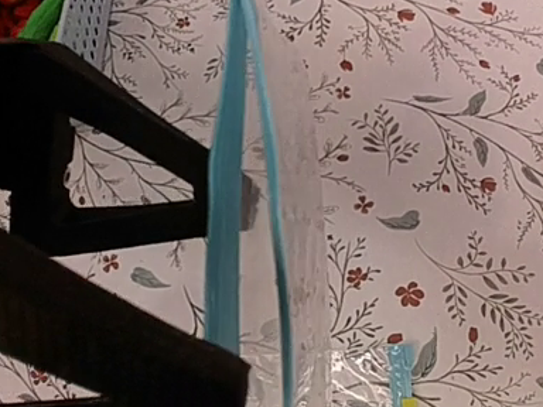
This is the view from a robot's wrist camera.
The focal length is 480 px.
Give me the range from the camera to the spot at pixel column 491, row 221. 29.7 centimeters
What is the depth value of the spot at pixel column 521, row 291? 27.5 centimeters
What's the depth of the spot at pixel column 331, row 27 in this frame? 38.5 centimeters
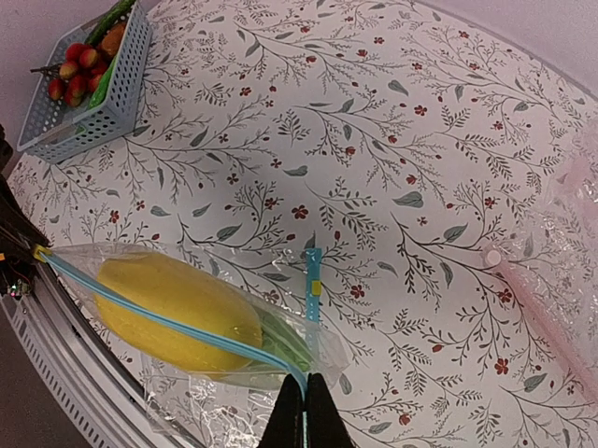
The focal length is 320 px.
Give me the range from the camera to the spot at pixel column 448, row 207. 32.5 centimeters
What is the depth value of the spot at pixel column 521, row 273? 28.8 centimeters
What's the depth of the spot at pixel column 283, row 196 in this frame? 35.6 centimeters
